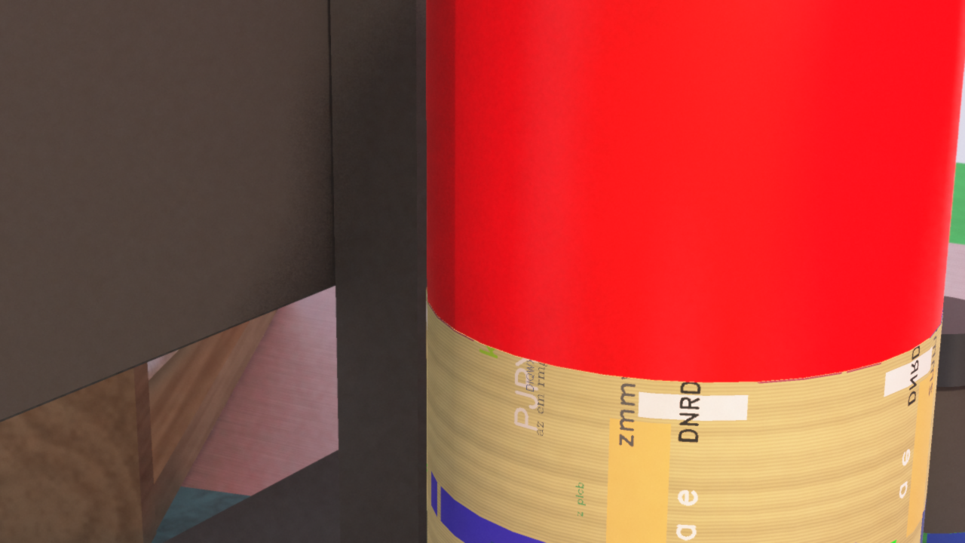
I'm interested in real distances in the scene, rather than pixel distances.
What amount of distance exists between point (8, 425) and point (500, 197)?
31.3cm

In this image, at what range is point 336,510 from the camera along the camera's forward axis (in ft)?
1.82

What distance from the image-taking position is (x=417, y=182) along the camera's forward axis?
41.4 cm

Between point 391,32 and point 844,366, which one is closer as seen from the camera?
point 844,366

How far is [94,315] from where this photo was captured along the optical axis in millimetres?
368

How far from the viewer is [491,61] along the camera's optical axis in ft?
0.86

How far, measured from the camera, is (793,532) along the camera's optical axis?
27.0 cm

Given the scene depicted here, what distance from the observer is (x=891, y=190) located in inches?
10.27

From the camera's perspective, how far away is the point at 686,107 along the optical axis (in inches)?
9.79

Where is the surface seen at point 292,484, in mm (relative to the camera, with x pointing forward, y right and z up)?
(575, -63, -70)

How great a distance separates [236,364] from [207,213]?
30.2 centimetres

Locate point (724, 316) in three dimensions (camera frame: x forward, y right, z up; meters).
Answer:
(0.258, 0.036, -0.007)

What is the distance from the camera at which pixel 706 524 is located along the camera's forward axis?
0.877 ft

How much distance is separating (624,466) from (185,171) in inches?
6.12

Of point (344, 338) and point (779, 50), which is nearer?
point (779, 50)

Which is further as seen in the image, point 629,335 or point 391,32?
point 391,32

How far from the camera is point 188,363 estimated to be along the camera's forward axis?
2.184 ft

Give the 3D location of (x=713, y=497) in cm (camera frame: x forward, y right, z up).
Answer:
(26.6, 3.5, -3.4)

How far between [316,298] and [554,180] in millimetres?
545

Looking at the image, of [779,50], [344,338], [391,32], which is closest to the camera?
[779,50]

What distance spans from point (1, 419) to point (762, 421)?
16.5 cm

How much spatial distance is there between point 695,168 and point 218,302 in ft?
0.58

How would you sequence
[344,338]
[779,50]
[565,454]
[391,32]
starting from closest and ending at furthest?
[779,50] → [565,454] → [391,32] → [344,338]
